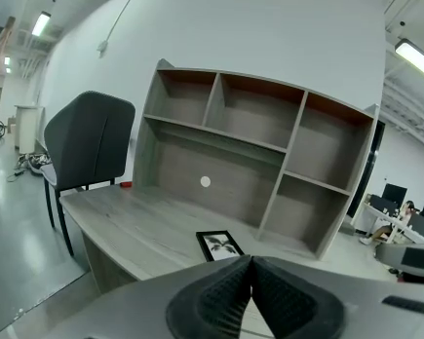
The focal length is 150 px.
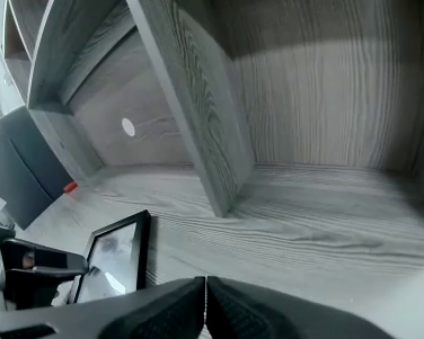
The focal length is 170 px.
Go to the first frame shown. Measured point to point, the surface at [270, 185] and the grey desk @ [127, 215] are 54.4cm apart.
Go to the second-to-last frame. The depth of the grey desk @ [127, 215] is 48.0cm.
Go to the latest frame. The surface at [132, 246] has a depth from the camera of 18.5cm.
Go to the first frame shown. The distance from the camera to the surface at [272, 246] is 45.7cm.
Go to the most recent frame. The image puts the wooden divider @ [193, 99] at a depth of 15.3cm.
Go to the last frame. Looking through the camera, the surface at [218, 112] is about 18.8cm away.
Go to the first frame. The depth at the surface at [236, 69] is 58.6cm.
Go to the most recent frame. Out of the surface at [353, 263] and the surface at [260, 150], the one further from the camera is the surface at [260, 150].
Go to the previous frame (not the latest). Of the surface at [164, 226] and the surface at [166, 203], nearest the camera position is the surface at [164, 226].
